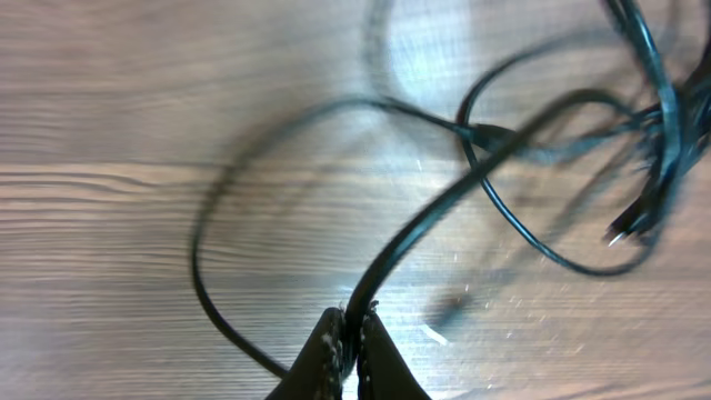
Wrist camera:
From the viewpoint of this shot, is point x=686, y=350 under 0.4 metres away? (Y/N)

Y.

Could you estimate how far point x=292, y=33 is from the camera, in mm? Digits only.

195

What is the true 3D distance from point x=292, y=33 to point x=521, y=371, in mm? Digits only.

266

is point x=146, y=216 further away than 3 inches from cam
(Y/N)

Y.

